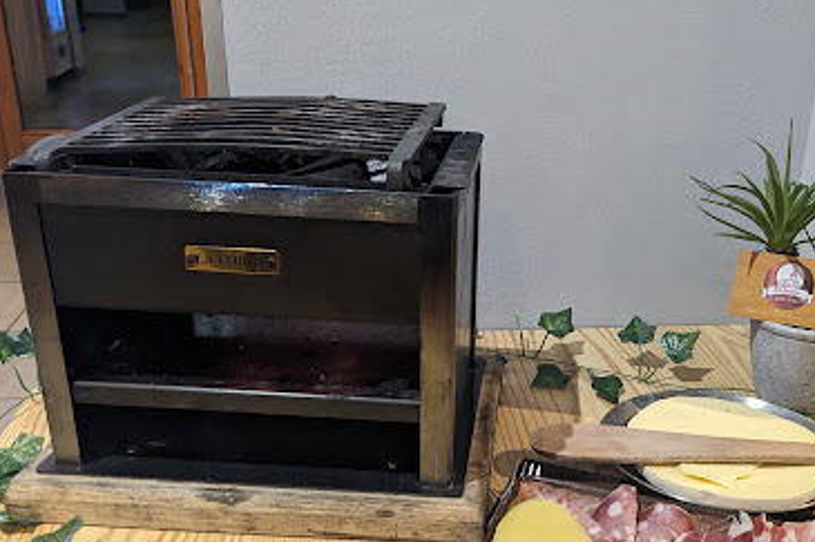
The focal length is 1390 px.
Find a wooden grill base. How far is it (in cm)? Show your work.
Position in the image: (271, 500)
Endpoints: (7, 509), (485, 491)
Size in the image = sqrt((485 - 7)^2 + (509 - 491)^2) = 478 px
True size ≈ 29.2 cm
Distance from the camera = focal length * true size / size in the image = 1390 * 29.2 / 478 = 84.9 cm
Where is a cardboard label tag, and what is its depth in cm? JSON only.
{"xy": [787, 291], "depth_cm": 99.8}
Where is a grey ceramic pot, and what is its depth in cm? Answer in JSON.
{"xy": [804, 364], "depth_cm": 99.9}
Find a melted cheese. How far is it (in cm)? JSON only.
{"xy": [731, 476], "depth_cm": 88.4}
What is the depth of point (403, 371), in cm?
91.1
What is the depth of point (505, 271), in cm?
119.5
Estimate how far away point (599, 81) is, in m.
1.125
